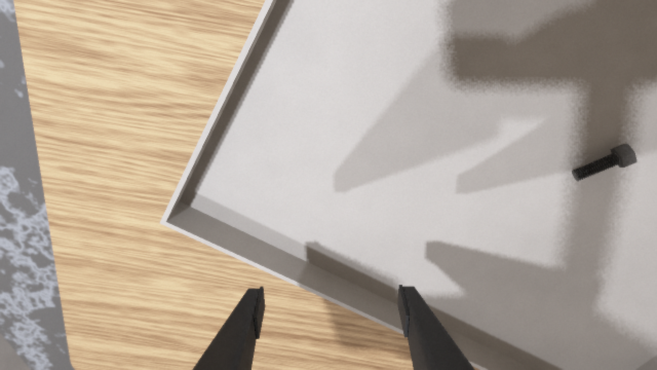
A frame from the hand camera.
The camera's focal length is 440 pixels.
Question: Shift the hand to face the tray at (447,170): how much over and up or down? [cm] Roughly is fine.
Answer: 6 to the right; 3 up

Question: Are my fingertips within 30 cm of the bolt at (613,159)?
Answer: yes

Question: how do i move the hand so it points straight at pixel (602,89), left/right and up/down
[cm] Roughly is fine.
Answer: 12 to the right; 7 up

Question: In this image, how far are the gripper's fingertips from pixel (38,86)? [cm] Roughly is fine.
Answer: 16

